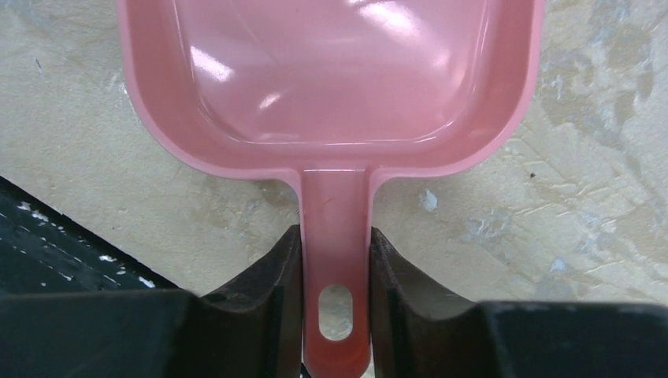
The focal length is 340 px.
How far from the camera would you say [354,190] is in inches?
4.74

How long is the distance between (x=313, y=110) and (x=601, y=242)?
0.154m

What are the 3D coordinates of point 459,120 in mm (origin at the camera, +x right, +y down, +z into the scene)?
(51, -31, 146)

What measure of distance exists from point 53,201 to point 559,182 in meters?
0.232

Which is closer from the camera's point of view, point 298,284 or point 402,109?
point 298,284

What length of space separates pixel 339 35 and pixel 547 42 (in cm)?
8.8

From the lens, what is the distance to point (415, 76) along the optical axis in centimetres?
14.2

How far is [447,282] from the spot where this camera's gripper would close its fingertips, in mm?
63

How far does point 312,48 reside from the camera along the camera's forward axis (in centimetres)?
13.9

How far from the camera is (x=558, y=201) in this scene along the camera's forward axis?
0.530 feet

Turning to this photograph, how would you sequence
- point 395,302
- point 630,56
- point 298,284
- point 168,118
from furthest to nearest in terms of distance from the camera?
1. point 630,56
2. point 168,118
3. point 298,284
4. point 395,302

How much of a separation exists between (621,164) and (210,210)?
192mm

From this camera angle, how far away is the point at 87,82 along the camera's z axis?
0.140 m

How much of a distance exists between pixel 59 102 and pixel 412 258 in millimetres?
169

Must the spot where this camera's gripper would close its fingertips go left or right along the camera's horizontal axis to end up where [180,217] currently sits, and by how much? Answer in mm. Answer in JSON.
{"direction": "left", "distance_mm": 71}

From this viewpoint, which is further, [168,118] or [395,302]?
[168,118]

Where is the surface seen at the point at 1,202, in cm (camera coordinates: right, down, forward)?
(-14.9, 0.4, 14.9)

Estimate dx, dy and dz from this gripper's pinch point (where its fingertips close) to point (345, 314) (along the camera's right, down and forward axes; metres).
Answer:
(0.004, 0.036, 0.027)

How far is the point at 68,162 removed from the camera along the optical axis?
148 mm

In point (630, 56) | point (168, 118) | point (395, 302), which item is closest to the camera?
point (395, 302)

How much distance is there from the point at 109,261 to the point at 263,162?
94mm

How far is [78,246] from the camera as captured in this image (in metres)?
0.155

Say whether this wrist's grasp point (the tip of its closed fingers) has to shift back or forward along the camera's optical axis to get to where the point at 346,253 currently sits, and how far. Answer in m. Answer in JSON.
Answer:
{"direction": "back", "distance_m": 0.024}

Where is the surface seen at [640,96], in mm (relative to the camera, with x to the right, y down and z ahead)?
(133, -43, 150)

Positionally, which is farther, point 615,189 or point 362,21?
point 615,189

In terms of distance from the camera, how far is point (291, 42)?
0.454 ft

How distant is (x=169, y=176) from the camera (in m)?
0.151
